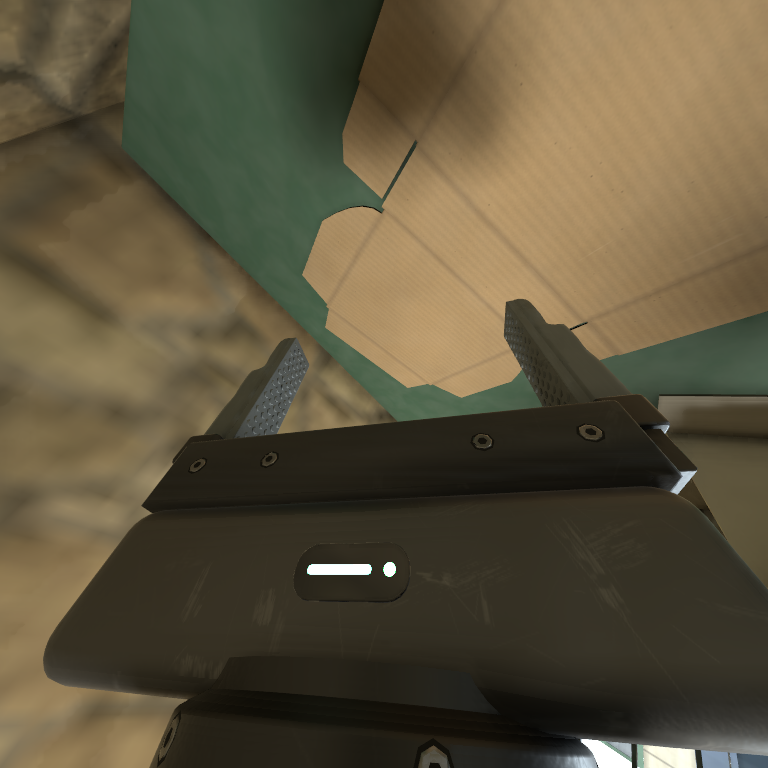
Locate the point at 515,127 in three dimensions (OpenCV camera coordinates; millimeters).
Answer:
(97, -189, 201)

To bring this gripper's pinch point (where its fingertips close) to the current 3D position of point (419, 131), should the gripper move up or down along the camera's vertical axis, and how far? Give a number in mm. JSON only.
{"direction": "up", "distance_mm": 182}

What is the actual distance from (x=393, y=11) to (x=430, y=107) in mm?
54

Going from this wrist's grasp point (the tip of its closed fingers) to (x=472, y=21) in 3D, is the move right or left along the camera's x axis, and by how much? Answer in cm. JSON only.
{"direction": "right", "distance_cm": 4.8}

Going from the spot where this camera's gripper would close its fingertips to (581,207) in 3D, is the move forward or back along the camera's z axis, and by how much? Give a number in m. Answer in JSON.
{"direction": "forward", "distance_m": 0.072}

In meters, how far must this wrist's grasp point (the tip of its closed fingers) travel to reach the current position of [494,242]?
0.19

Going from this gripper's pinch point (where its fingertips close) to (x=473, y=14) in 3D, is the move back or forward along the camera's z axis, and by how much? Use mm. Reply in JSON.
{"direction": "forward", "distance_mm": 19}

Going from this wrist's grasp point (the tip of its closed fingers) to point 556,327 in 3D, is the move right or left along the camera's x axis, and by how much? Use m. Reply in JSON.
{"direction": "right", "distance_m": 0.060}

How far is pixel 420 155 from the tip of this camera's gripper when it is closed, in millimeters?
196

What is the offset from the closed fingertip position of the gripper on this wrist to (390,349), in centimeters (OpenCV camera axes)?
(0.4, -3.4, 33.1)

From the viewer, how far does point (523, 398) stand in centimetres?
44.6

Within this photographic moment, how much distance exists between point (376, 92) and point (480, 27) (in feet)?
0.26

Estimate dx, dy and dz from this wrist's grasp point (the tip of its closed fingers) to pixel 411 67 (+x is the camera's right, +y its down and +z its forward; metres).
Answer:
(0.013, -0.203, 0.048)

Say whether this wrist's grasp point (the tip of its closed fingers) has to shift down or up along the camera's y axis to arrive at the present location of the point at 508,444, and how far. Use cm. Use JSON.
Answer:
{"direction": "down", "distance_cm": 3.9}

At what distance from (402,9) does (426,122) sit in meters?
0.06

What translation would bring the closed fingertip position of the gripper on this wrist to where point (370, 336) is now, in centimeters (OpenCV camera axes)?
(-3.1, -5.6, 32.4)

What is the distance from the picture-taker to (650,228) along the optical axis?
21.6 centimetres

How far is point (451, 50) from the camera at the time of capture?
0.606 ft

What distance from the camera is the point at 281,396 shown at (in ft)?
0.43

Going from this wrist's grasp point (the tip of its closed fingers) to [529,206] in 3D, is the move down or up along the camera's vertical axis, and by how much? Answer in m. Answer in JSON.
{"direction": "up", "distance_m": 0.127}
